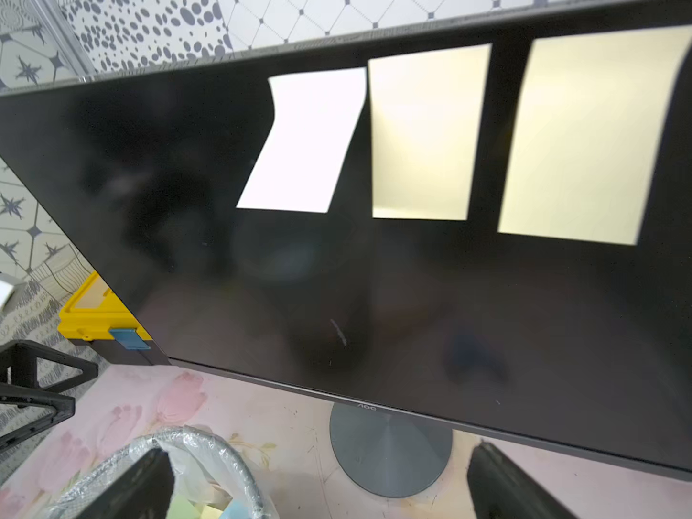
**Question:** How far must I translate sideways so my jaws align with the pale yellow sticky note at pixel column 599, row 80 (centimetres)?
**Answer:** Maybe 11.5 centimetres to the right.

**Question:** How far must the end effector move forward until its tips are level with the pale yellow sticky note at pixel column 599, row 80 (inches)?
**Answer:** Around 3.6 inches forward.

